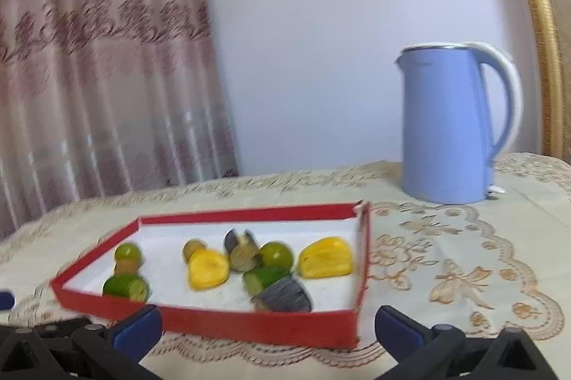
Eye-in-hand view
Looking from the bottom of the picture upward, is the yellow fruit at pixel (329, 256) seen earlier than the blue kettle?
yes
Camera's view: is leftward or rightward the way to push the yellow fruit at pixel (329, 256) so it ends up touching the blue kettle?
rightward
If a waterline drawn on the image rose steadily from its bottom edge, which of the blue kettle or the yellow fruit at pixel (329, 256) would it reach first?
the yellow fruit
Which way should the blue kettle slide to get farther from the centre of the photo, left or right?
right
